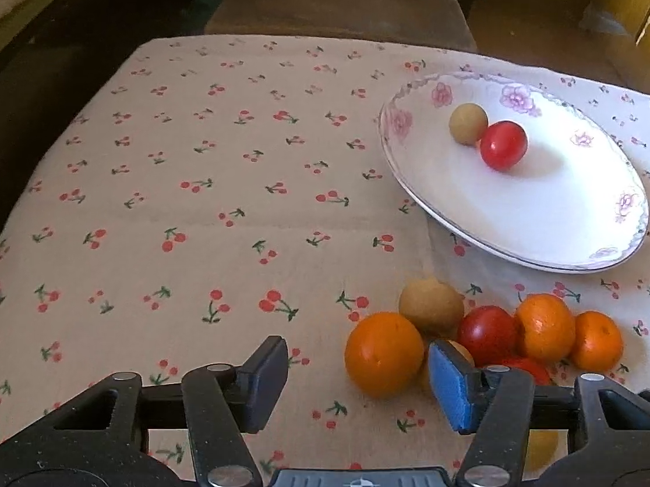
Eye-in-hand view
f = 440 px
Is it correct to say that the orange at (383, 354) sits farther from the camera than the red tomato at (502, 144)? no
If you convert top-origin pixel y to y-up coordinates using y' = height - y, which has the smaller y', the orange at (383, 354) or the red tomato at (502, 144)? the orange
If the red tomato at (502, 144) were turned to face the orange at (383, 354), would it be facing to the right or left in the photo? left
Nudge the orange at (383, 354) a little rightward in the picture: are the red tomato at (502, 144) and the orange at (383, 354) then further apart or closer together? closer together
If the two vertical halves of the frame changed places, would the mandarin at (600, 344) be found to the left of the centre line? yes
